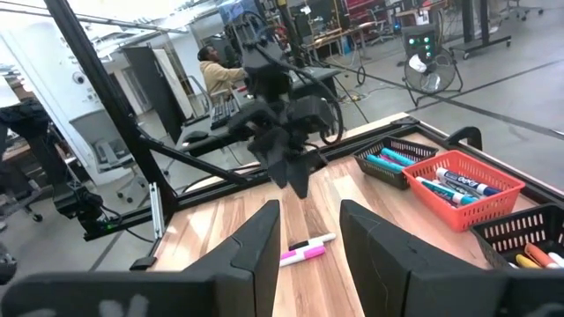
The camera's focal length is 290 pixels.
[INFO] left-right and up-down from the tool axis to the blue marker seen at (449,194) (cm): right: 26.4, down: 16.3
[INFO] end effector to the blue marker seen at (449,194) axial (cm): 32.5
